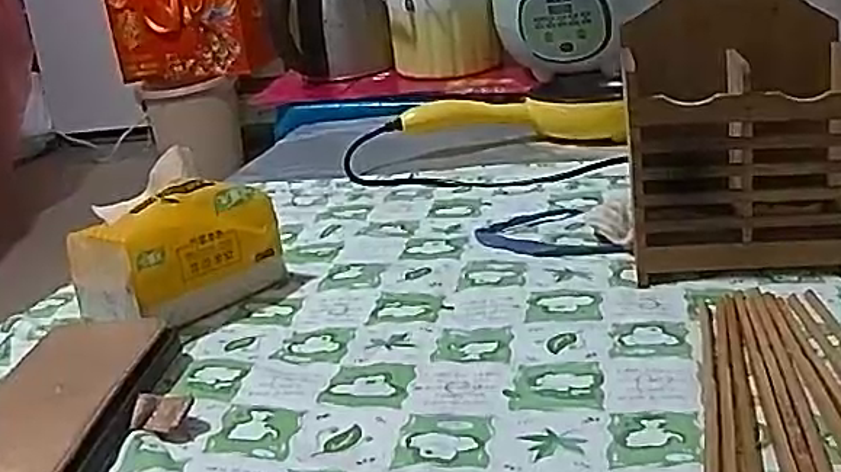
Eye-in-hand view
- Point to a yellow tissue box, then give the depth in cm. If something is missing from the image, reply "unknown".
- x=179, y=272, 53.2 centimeters
- How far does the camera sit from the slatted wooden utensil holder? If something is missing from the image, reply "unknown".
- Estimated at 51.6 centimeters.
- Locate the brown wallet and estimate the distance from the camera (cm). If something is missing from the image, reply "unknown".
- x=41, y=410, 41.2 centimeters
